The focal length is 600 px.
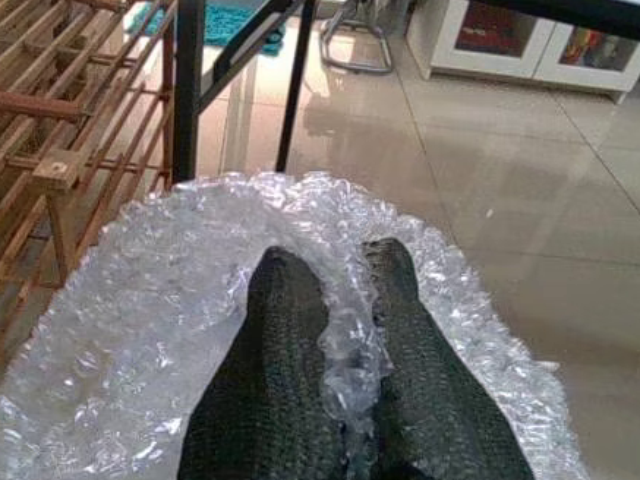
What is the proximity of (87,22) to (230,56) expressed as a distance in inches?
11.28

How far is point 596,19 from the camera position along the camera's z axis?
476mm

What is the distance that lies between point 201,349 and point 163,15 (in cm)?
95.2

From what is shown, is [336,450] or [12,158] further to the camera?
[12,158]

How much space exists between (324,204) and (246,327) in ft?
0.14

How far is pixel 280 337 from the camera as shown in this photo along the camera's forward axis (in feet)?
0.22

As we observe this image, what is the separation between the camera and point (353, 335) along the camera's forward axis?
72 millimetres

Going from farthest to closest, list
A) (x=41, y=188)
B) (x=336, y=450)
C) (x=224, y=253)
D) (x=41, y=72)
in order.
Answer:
(x=41, y=72) > (x=41, y=188) > (x=224, y=253) > (x=336, y=450)

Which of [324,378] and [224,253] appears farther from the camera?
[224,253]

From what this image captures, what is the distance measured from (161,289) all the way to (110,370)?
0.02 metres

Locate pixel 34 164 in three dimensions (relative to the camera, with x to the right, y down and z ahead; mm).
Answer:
(-291, -76, 582)

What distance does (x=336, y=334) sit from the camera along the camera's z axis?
0.07 m

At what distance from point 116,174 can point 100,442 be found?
0.85 metres

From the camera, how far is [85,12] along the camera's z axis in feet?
2.88

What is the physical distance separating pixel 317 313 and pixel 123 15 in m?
0.94

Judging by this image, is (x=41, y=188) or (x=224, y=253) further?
(x=41, y=188)

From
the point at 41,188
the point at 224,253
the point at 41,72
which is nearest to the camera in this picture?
the point at 224,253

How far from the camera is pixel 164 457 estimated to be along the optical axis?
10.0 centimetres

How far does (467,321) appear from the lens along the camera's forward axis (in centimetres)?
13.0

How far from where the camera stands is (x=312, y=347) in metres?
0.07

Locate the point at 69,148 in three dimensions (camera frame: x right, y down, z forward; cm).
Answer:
(-27.3, -9.9, 62.5)

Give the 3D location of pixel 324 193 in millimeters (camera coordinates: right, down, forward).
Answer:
(1, -9, 112)

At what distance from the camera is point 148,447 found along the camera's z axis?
103mm
